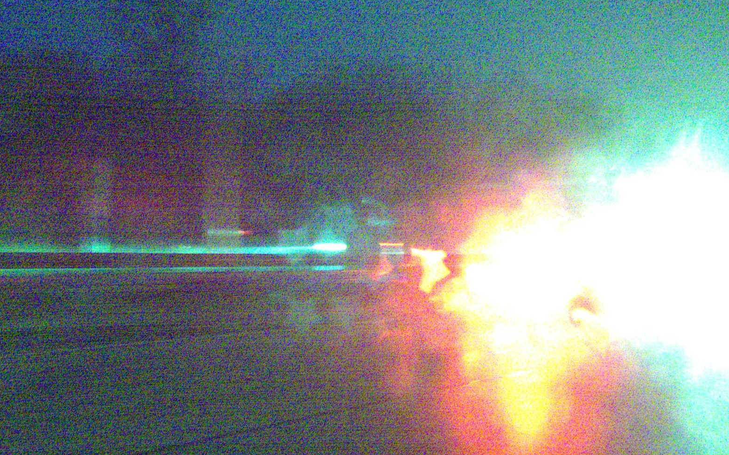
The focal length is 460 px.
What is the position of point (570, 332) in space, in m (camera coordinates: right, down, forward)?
(3.46, 1.71, 7.87)

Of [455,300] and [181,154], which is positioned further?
[181,154]

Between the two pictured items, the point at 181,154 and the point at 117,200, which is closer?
the point at 117,200

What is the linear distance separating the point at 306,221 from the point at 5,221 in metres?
17.3

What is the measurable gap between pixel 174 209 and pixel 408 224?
53.2ft

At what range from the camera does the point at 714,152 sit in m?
36.2

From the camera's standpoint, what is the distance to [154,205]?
24.3 meters

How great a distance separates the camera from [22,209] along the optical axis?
820 inches

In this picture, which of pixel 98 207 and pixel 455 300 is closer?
pixel 455 300

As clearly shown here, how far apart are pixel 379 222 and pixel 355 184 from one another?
4.21 meters

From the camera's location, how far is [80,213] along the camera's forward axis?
2497 centimetres

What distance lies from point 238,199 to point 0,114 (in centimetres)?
1513

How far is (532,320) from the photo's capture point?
26.3ft

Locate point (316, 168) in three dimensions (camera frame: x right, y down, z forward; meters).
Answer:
(-3.37, -4.00, 32.29)

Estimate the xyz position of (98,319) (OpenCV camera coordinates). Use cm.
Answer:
(-432, 143, 721)

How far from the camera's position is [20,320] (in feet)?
22.0

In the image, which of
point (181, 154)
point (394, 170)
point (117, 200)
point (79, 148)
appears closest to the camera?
point (117, 200)

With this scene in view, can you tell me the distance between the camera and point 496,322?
764 cm

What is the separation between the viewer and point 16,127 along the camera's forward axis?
86.3 feet

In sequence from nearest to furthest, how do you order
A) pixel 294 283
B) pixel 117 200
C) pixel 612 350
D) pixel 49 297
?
pixel 612 350, pixel 49 297, pixel 294 283, pixel 117 200

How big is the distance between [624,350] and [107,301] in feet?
26.6

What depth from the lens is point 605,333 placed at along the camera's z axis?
313 inches

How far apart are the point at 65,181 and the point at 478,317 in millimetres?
24900
